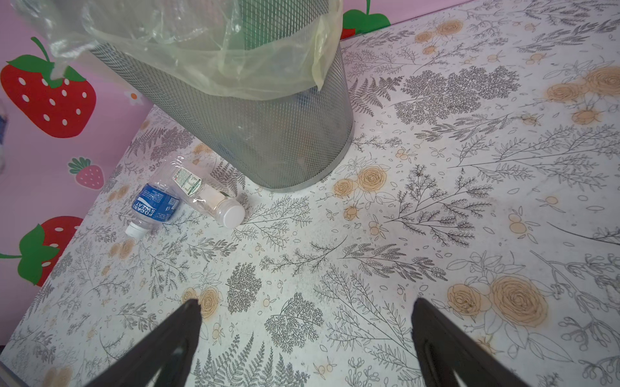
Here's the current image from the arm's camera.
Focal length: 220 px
Is the white cap at 232,214 within a radius of 52 cm around the gripper fingertips? Return a boolean. true
